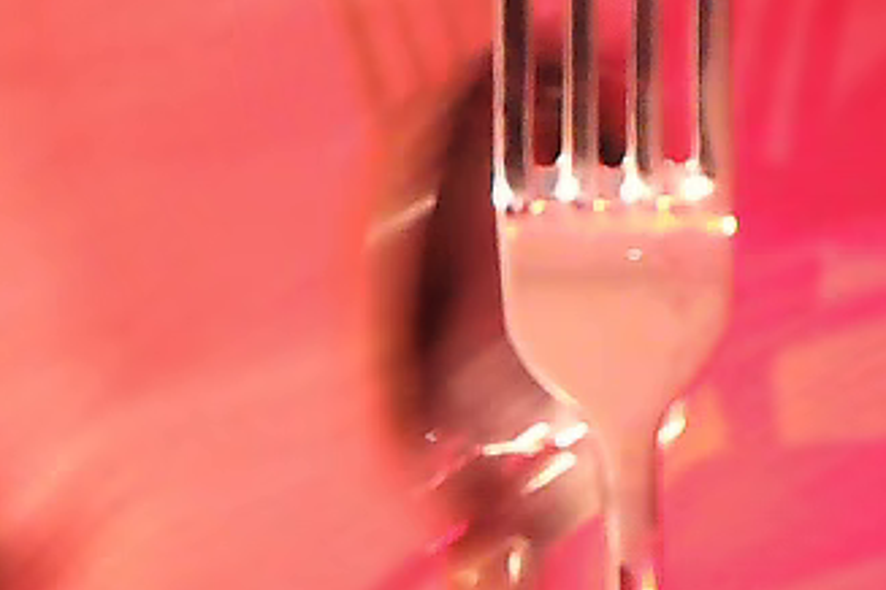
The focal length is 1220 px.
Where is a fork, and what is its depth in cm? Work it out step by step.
Location: (616, 253)
Edge pixels: (499, 238), (732, 238)
Size in the image = 732 − 499 = 233 px
Real size ≈ 2.6 cm
Distance = focal length × real size ÷ size in the image = 1220 × 2.6 ÷ 233 = 13.6 cm
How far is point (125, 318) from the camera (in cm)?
15.4
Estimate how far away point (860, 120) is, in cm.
17.8
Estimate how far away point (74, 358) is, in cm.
15.3
